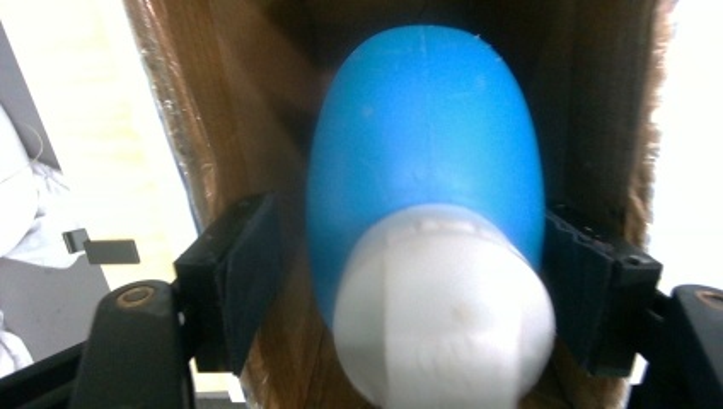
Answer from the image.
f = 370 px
Which one is less deep in the scene, pixel 178,295 or pixel 14,280? Answer: pixel 178,295
Tell me which of pixel 55,338 and the bottle located at 427,171 sits nearer to the lens. Answer: bottle located at 427,171
How far is pixel 384,140 from where the picture was taken? (Unit: cm) Digits only. Answer: 6.3
